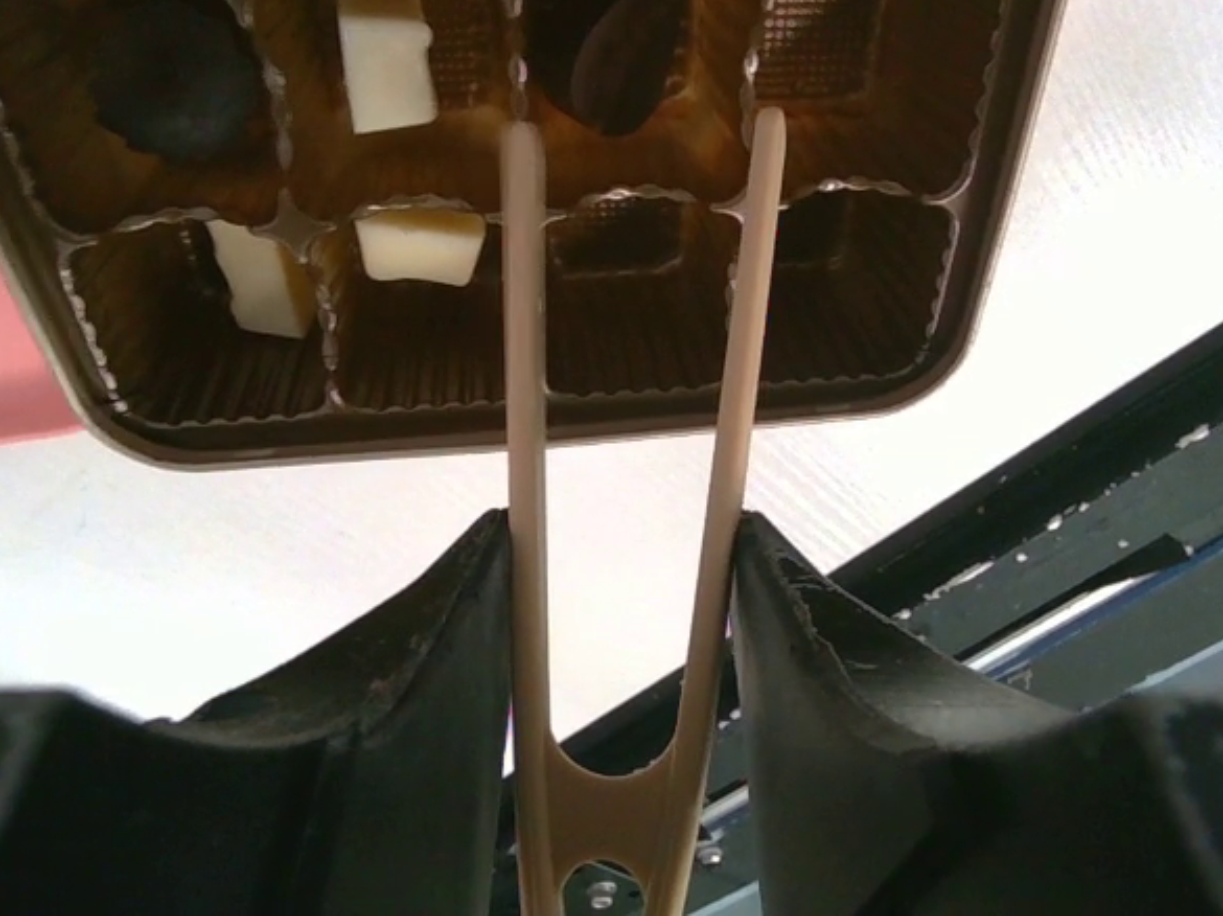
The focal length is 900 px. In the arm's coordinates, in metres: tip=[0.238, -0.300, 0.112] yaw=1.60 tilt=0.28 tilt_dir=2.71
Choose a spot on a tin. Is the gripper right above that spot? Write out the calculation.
Tin: at (308, 448)
Where the gripper would land: (585, 311)
Gap right in the picture ~ -0.061 m
Gap up in the picture ~ -0.013 m
Picture right, in the arm's axes = (cos(yaw), sin(yaw)) = (cos(1.60), sin(1.60)) = (-0.029, 1.000)
Picture up, in the arm's axes = (-sin(yaw), cos(yaw)) = (-1.000, -0.029)
Move = gap right * picture right + gap up * picture up = -0.061 * (-0.029, 1.000) + (-0.013) * (-1.000, -0.029) = (0.015, -0.061) m
Target = tip + move = (0.238, -0.300) + (0.015, -0.061) = (0.253, -0.361) m
Length of the move = sqrt(0.015**2 + (-0.061)**2) = 0.063 m
Lined up (within 0.02 m)? 0.063 >= 0.02, so no
